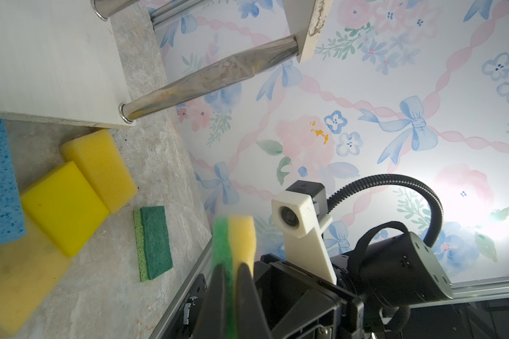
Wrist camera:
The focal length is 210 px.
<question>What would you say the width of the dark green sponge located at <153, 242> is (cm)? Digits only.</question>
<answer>6.8</answer>
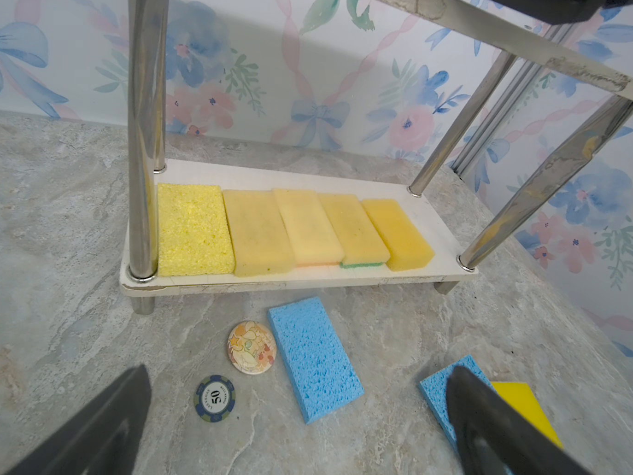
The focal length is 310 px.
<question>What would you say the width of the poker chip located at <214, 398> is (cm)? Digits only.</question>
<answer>3.9</answer>
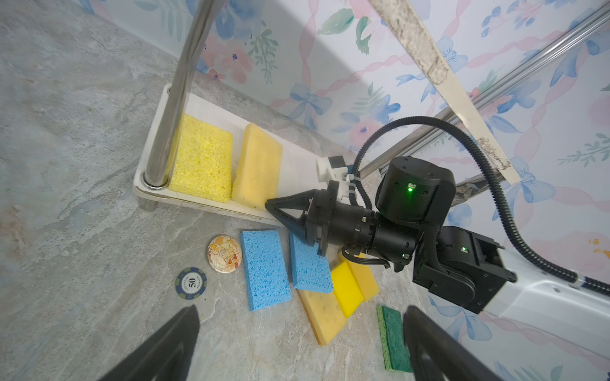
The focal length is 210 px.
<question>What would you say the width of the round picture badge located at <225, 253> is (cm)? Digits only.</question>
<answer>5.5</answer>
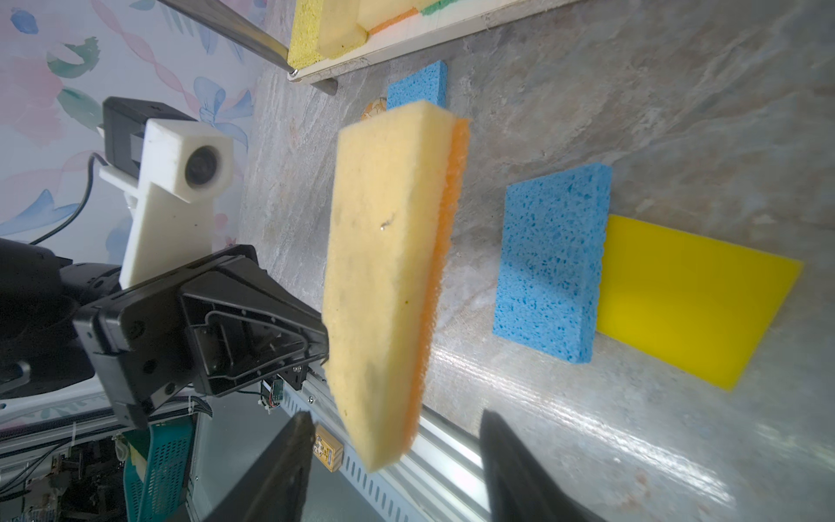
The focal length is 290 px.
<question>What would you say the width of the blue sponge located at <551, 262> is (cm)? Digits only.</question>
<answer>7.3</answer>
